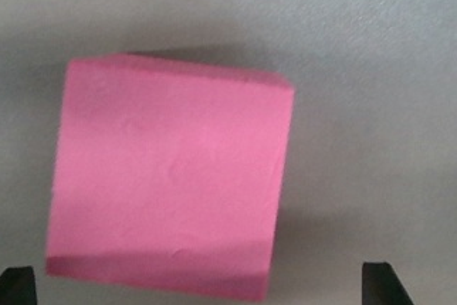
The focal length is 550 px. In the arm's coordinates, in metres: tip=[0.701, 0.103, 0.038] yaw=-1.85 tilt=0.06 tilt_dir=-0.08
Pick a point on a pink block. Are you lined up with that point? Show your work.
Pink block: at (171, 153)
Spot straight below the gripper: (200, 274)
Error right in the image ~ -0.005 m
Error up in the image ~ 0.040 m
Image right, in the arm's axes = (cos(yaw), sin(yaw)) = (cos(-1.85), sin(-1.85)) = (-0.276, -0.961)
Image up, in the arm's axes = (-sin(yaw), cos(yaw)) = (0.961, -0.276)
Move = error right * image right + error up * image up = -0.005 * (-0.276, -0.961) + 0.040 * (0.961, -0.276) = (0.040, -0.006) m
Goal = tip + move = (0.701, 0.103) + (0.040, -0.006) = (0.741, 0.097) m
Length of the move = sqrt(0.040**2 + (-0.006)**2) = 0.040 m
Lined up (within 0.02 m)? 0.040 >= 0.02, so no
